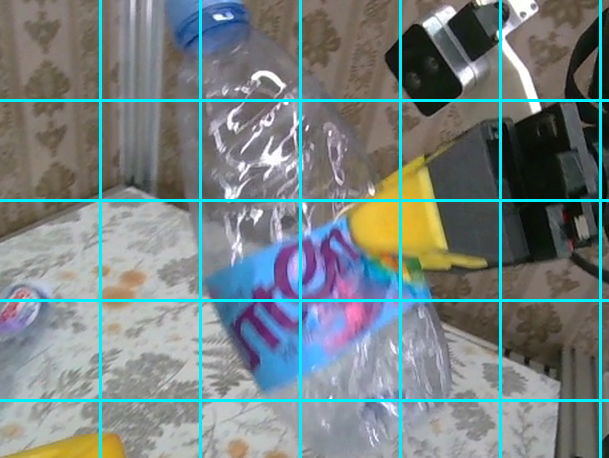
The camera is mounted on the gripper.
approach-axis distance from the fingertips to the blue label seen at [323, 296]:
96 mm
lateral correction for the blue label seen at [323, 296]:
Left
